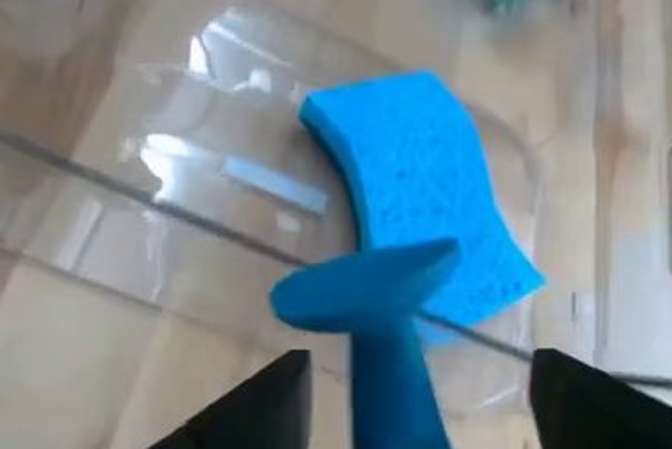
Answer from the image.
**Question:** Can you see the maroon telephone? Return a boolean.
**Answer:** false

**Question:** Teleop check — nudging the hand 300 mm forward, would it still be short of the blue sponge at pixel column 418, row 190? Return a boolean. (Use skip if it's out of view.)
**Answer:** false

